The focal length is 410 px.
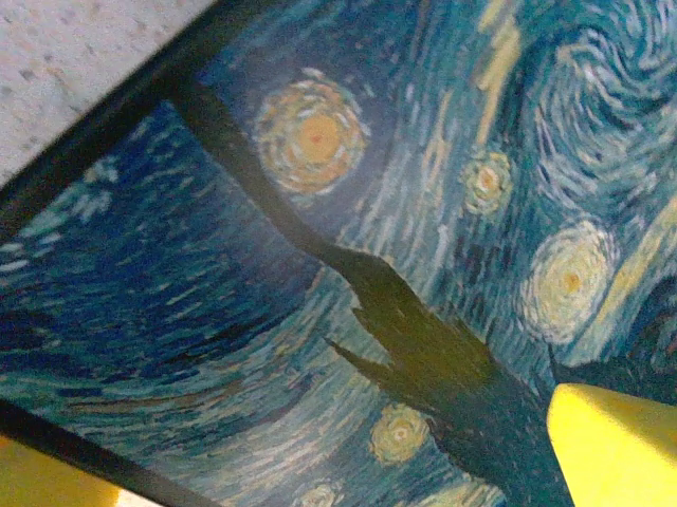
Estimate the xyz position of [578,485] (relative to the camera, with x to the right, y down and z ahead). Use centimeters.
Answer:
(4.8, 4.7, 8.2)

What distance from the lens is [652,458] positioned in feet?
0.207

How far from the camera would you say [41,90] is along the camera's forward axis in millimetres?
113

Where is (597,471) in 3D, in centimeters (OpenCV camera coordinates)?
(4.9, 4.1, 7.6)

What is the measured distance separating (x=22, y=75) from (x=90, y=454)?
101mm

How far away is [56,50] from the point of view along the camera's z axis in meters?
0.112

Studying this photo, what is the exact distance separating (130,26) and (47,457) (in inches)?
4.41

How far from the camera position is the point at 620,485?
7.0 cm

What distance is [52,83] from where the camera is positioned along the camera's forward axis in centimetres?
11.4

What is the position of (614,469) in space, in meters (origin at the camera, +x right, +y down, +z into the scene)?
(0.049, 0.038, 0.072)

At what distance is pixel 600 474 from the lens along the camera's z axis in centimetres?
7.6

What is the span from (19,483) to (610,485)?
0.097 m

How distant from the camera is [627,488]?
0.069 m

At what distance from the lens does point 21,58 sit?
0.110m

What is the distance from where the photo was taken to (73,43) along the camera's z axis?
11.3cm
